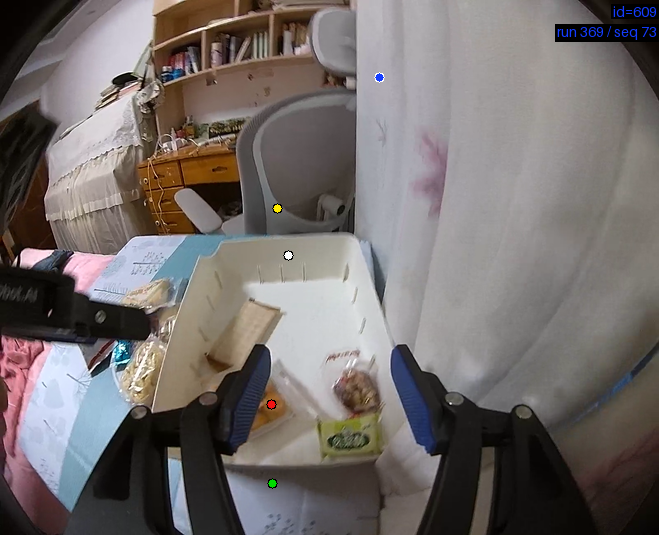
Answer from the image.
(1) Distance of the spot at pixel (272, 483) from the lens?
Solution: 8.3 inches or so.
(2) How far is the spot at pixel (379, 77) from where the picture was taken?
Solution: I'd say 10.7 inches.
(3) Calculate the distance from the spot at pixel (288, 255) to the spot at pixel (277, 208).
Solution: Roughly 8.1 inches in a straight line.
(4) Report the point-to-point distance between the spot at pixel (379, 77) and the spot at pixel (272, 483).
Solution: It's about 21.4 inches.
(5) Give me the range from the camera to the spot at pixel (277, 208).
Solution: The depth is 22.1 inches.
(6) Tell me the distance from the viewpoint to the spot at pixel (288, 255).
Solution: 16.1 inches.
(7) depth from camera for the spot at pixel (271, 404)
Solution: Close to 9.5 inches.
